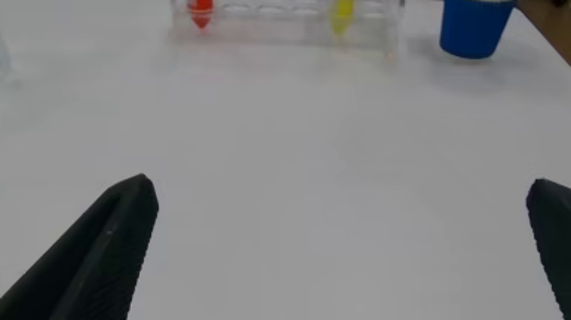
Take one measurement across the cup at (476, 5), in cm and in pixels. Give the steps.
Actual span ≈ 6.6 cm
Opposite edges: (443, 2), (513, 10)
Apparent span = √((513 - 443)² + (10 - 2)²) = 70 px
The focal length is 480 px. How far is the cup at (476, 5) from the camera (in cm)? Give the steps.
Depth = focal length × actual span / apparent span = 480 × 6.6 / 70 = 45.3 cm
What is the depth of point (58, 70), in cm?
46.0
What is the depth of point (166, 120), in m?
0.402
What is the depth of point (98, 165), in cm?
35.5
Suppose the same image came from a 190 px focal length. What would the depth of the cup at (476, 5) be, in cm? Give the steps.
Depth = focal length × actual span / apparent span = 190 × 6.6 / 70 = 17.9 cm
